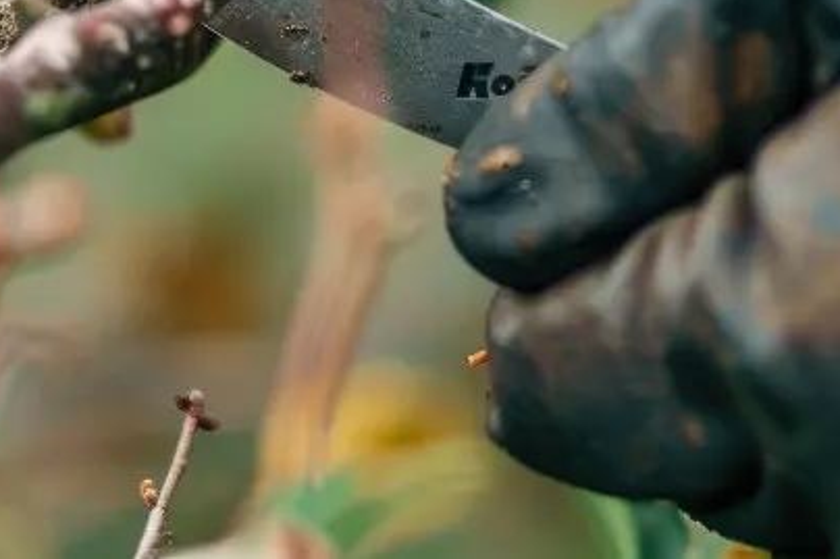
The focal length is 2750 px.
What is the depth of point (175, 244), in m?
0.629
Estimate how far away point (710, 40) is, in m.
0.302
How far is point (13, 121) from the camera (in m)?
0.279
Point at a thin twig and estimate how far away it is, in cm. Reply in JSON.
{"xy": [329, 296], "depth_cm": 51.3}
